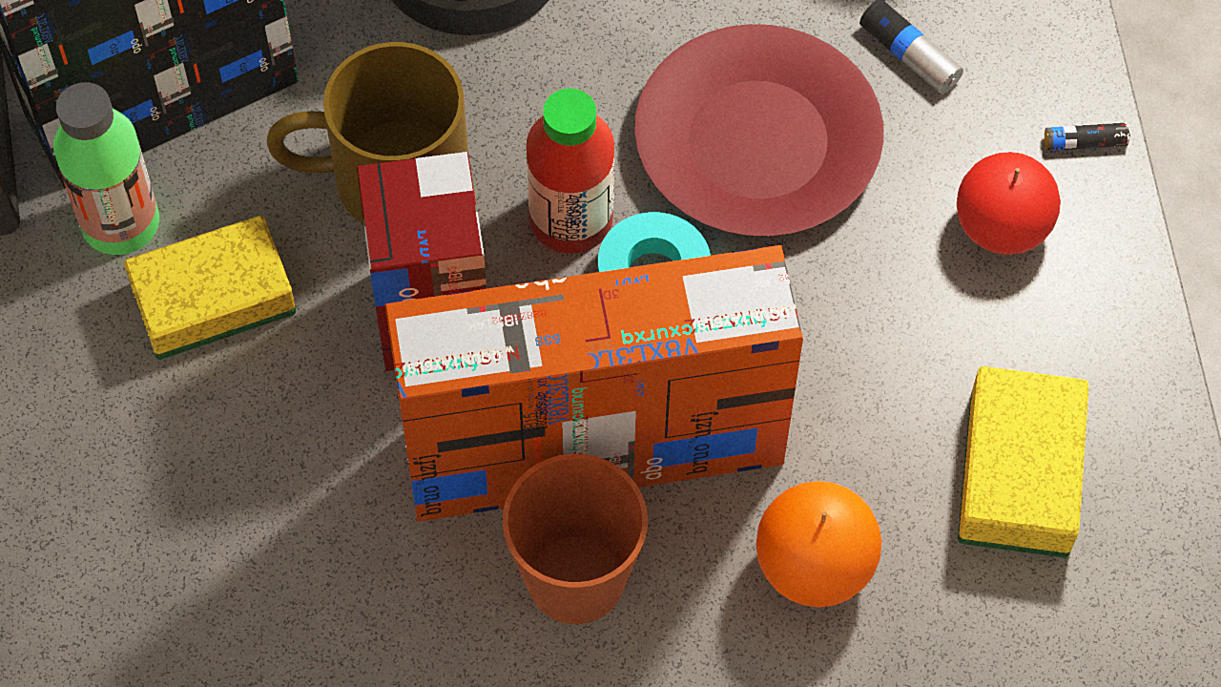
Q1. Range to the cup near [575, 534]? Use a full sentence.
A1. The estimated depth of the cup near [575, 534] from the camera is 1.47 meters.

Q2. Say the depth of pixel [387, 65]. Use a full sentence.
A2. The range from the camera to pixel [387, 65] is 1.55 meters.

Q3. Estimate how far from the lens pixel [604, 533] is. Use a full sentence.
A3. In camera coordinates, pixel [604, 533] has a depth of 1.46 meters.

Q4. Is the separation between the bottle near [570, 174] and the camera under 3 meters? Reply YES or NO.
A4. YES

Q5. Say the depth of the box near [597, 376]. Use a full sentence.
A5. Relative to the camera, the box near [597, 376] sits at a depth of 1.36 meters.

